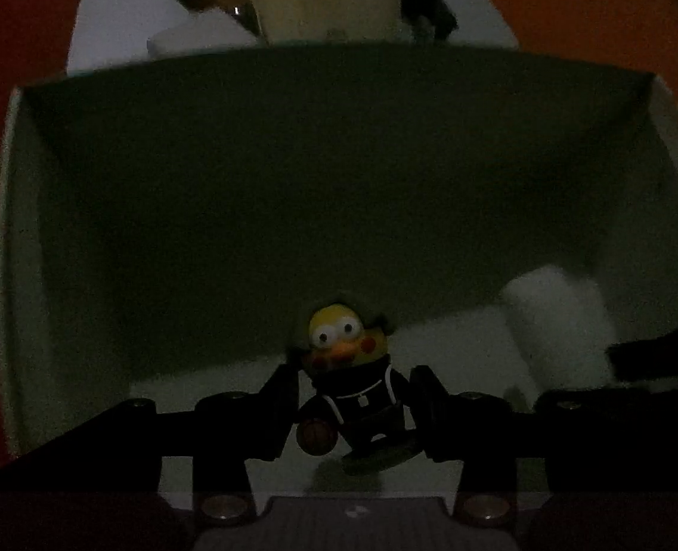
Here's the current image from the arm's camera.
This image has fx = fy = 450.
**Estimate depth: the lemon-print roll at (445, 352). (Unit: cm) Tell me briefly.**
I'd need a view that shows the lemon-print roll, and this one doesn't.

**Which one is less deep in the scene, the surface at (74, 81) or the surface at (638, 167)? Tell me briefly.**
The closer one is the surface at (74, 81).

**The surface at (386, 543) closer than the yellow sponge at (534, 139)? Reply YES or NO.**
I don't see any yellow sponge in this image.

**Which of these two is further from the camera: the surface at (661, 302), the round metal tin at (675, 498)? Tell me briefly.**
This image doesn't seem to have a round metal tin in it.

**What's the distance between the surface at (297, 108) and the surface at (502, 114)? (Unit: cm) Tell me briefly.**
It's about 11.4 cm.

